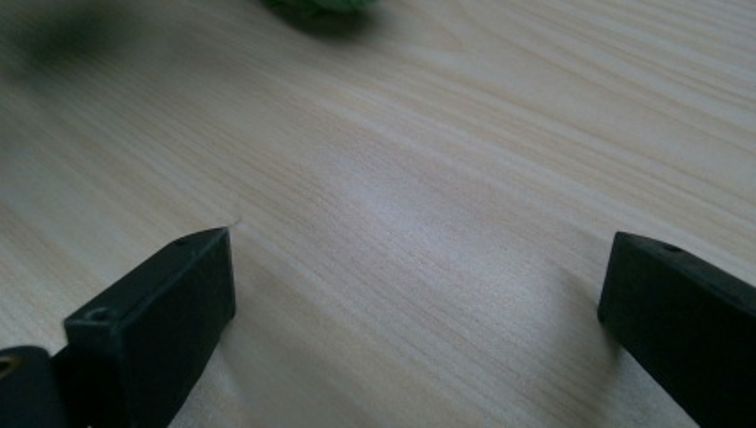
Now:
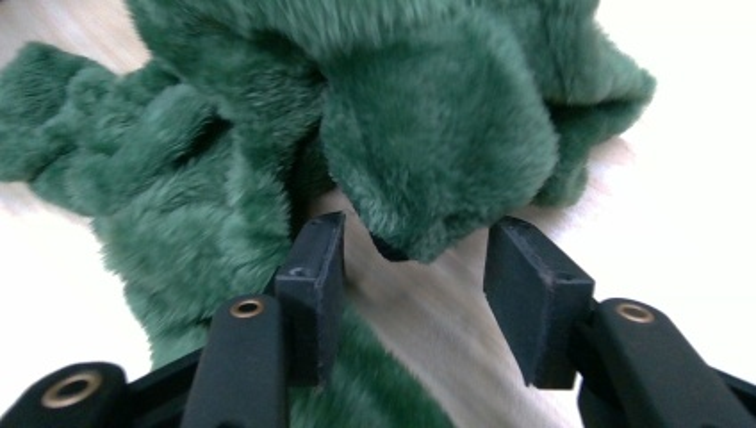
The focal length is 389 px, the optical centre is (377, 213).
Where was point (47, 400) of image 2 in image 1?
on the gripper
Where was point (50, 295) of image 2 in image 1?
out of view
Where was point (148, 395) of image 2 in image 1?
on the gripper
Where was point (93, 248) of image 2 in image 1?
out of view
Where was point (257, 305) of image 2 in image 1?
on the gripper
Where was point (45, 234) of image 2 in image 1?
out of view
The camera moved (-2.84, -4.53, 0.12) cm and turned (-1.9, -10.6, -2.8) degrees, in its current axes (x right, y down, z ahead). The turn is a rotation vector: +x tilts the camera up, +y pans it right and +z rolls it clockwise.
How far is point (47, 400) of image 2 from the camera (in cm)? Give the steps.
In image 1: it moves with the camera, so can't triangulate
Depth by eye ≈ 4.9 cm
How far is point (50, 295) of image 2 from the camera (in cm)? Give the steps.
In image 1: out of view, so can't triangulate
Depth by eye ≈ 14.0 cm
